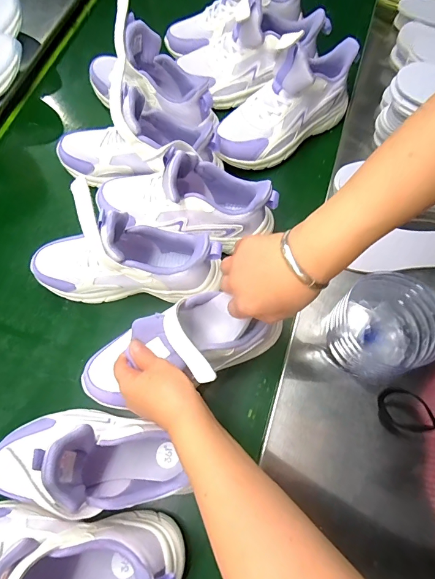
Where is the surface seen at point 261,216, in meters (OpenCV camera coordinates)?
(0.057, -0.094, 0.460)

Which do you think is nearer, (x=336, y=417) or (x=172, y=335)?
(x=172, y=335)

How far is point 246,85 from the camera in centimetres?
60.2

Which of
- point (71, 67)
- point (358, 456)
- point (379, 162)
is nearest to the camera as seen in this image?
point (379, 162)

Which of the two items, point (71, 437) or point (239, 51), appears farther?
point (239, 51)

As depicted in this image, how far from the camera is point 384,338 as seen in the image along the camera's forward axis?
432 millimetres

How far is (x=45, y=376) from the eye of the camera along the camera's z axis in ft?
1.527

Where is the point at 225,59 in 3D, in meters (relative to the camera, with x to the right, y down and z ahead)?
(0.013, -0.374, 0.578)

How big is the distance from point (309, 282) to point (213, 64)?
49.0 cm

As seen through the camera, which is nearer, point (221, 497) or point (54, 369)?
point (221, 497)

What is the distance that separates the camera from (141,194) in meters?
0.488

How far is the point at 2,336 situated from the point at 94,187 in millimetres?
259

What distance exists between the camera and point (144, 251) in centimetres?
49.3

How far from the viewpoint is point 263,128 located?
0.533 m

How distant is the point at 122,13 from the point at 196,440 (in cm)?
55.4

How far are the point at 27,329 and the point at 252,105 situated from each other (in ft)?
1.512

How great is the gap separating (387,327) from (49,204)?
524 millimetres

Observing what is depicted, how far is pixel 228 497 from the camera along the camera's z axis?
253 mm

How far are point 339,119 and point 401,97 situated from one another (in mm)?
126

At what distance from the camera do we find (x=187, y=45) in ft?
2.064

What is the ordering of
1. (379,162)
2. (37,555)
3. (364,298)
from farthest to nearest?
(364,298)
(37,555)
(379,162)

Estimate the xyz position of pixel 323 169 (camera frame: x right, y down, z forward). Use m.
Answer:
(0.172, -0.196, 0.578)

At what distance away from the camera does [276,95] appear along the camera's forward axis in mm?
520
